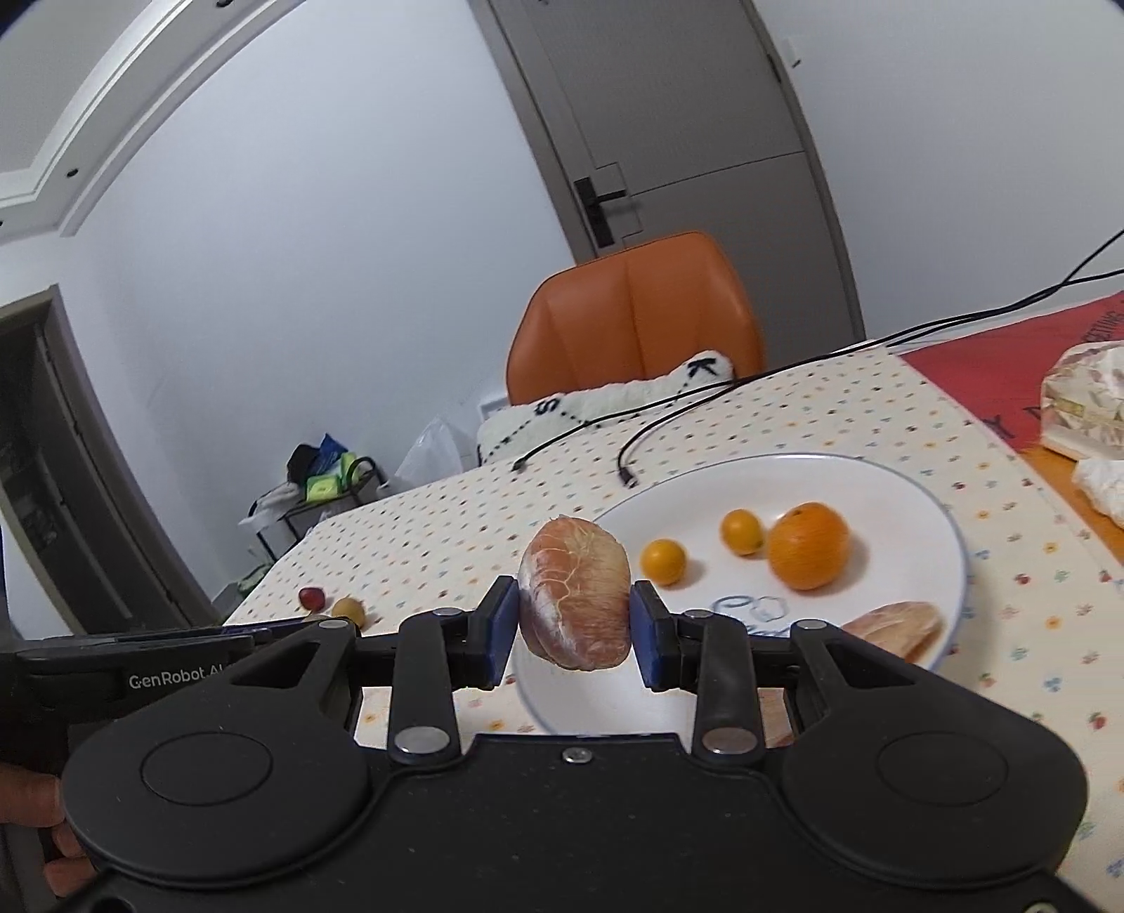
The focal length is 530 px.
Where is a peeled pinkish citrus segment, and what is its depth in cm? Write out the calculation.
Position in the image: (574, 594)
Edge pixels: (520, 593), (629, 593)
Span in the image = 629 - 520 = 109 px
Physical span ≈ 2.8 cm
Distance = focal length · physical span / span in the image = 530 · 2.8 / 109 = 13.6 cm
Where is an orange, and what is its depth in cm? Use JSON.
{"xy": [807, 546], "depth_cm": 21.8}
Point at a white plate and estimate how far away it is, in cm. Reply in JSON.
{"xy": [934, 512], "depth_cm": 19.3}
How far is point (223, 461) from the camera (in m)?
2.05
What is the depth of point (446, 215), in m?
1.57
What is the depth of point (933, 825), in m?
0.03
